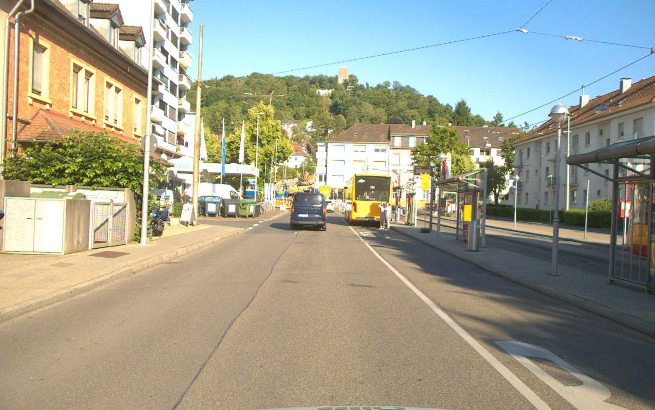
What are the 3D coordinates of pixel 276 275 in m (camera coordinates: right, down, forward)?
(-1.23, 1.53, 11.96)

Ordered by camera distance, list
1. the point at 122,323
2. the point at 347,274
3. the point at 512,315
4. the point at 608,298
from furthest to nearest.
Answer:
the point at 347,274
the point at 608,298
the point at 512,315
the point at 122,323

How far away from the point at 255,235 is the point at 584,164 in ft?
57.1

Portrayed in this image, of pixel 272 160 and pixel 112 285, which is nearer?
pixel 112 285

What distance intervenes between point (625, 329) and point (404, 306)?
121 inches

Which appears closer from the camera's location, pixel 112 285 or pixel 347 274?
pixel 112 285

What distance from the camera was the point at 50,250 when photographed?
42.1 feet

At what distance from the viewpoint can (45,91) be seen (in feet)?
65.3

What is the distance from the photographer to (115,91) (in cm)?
2667

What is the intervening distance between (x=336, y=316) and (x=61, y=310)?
13.2 ft

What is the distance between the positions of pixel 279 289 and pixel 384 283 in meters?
2.38

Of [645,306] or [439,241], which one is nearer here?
[645,306]

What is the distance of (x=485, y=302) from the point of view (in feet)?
30.1

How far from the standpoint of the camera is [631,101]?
168 feet

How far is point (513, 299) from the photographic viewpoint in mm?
9530

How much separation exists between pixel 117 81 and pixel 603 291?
23.9m

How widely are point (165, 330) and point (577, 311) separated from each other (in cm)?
628

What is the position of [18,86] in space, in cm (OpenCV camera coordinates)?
(-1037, -361, 1815)

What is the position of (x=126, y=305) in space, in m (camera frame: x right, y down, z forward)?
(-3.15, 1.51, 8.41)

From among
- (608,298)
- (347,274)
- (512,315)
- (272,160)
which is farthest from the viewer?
(272,160)

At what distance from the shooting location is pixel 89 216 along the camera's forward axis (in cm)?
1438

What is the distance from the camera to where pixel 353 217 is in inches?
1381

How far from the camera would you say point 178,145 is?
67847mm
